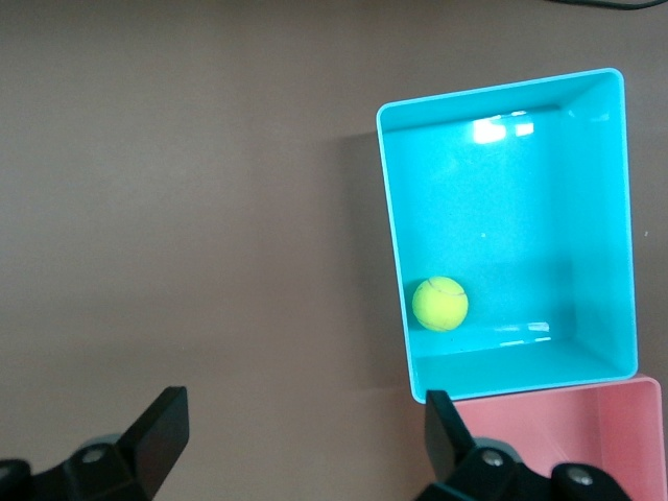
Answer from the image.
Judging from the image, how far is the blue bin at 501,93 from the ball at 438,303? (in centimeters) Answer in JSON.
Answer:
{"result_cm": 23.0}
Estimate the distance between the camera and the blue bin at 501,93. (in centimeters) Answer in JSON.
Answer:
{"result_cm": 40.2}
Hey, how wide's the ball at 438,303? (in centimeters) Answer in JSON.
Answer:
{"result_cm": 6.4}
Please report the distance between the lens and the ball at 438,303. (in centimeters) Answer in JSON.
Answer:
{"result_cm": 46.1}
